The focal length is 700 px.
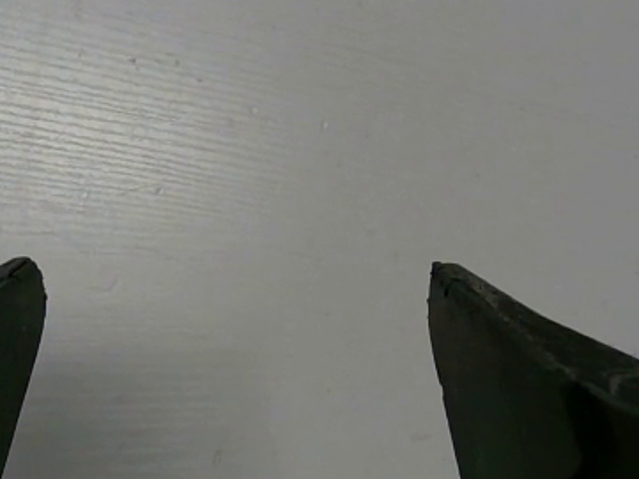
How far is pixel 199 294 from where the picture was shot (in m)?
0.290

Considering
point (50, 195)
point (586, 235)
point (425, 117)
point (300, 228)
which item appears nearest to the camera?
point (50, 195)

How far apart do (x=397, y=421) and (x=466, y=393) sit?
0.218 meters

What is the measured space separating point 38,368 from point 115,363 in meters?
0.030

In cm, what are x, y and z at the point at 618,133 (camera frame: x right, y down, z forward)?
(17.0, -6.1, 40.9)

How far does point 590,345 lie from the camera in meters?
0.101

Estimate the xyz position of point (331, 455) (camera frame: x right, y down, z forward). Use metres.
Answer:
(0.005, 0.096, 0.319)

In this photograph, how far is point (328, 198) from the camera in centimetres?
31.9

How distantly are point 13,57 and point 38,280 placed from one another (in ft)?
0.485

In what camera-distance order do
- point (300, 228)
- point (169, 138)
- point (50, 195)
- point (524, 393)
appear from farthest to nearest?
point (300, 228) → point (169, 138) → point (50, 195) → point (524, 393)

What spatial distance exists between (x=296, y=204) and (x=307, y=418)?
95mm

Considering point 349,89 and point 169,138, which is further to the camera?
point 349,89

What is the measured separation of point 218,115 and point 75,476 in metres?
0.156

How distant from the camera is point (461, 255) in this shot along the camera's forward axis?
35.5cm

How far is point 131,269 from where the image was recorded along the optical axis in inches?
10.88

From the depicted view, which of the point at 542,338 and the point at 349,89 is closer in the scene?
the point at 542,338

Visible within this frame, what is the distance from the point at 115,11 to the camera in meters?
0.273

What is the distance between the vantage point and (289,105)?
0.311 metres

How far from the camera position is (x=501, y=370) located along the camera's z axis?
10.7 cm

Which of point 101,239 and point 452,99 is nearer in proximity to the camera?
point 101,239

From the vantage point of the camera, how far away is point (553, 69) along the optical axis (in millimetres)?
386

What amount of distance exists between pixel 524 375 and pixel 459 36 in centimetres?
28.9

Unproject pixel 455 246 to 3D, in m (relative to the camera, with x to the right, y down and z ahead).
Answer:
(0.067, 0.003, 0.353)
